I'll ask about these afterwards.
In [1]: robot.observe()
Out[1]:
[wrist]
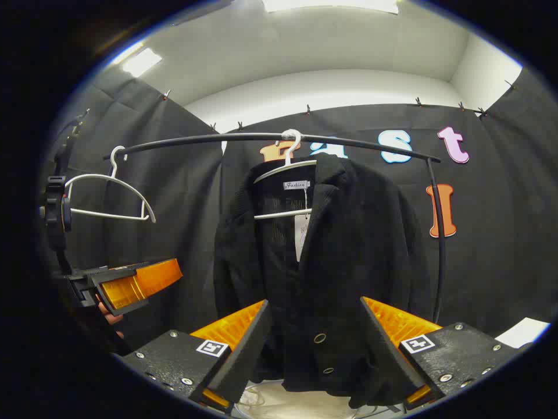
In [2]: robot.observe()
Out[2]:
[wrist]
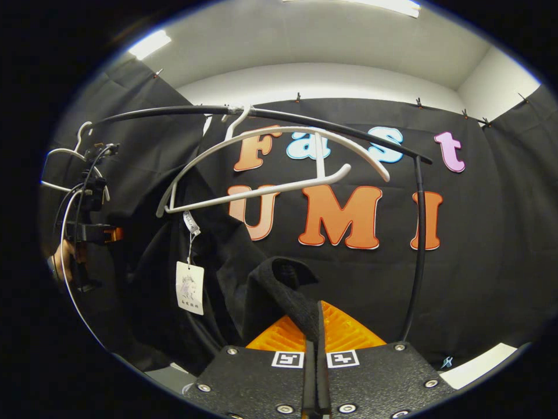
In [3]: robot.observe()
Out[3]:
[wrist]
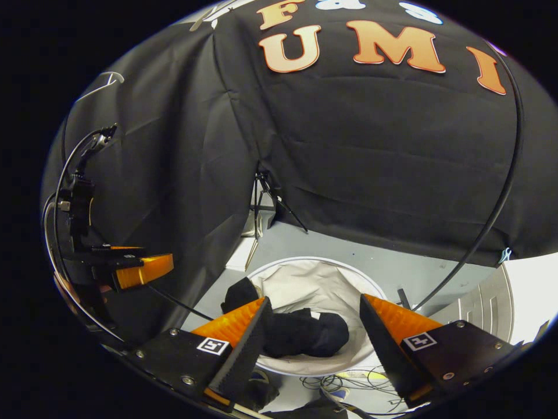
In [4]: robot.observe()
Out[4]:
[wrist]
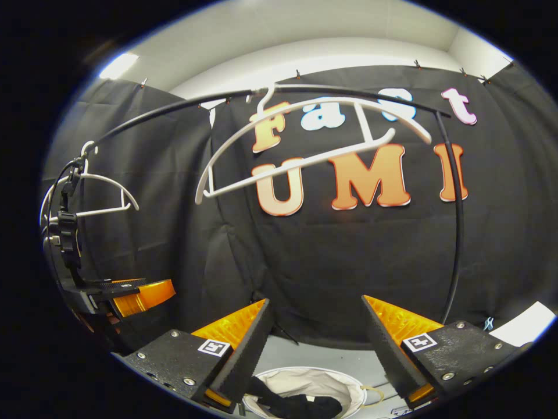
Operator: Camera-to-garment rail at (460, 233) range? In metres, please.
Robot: The garment rail at (460, 233) appears at a camera distance of 0.264 m.
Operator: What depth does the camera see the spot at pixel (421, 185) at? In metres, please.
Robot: The camera sees the spot at pixel (421, 185) at a depth of 0.660 m.
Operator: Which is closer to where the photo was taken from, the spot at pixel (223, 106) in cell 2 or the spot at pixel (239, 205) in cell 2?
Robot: Looking at the spot at pixel (223, 106) in cell 2 and the spot at pixel (239, 205) in cell 2, what sits nearer the lens is the spot at pixel (223, 106) in cell 2.
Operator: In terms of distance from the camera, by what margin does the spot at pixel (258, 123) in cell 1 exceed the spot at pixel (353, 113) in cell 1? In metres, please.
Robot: Compared with the spot at pixel (353, 113) in cell 1, the spot at pixel (258, 123) in cell 1 is farther from the lens by 0.303 m.
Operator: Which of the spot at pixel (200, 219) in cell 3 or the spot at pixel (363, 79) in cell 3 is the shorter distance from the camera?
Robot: Of the spot at pixel (200, 219) in cell 3 and the spot at pixel (363, 79) in cell 3, the camera is closer to the spot at pixel (363, 79) in cell 3.
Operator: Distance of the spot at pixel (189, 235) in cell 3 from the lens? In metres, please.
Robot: Along the camera's viewing axis, the spot at pixel (189, 235) in cell 3 is 0.971 m out.
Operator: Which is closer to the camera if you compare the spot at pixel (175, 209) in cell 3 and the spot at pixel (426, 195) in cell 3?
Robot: Of the spot at pixel (175, 209) in cell 3 and the spot at pixel (426, 195) in cell 3, the lower depth value goes to the spot at pixel (426, 195) in cell 3.
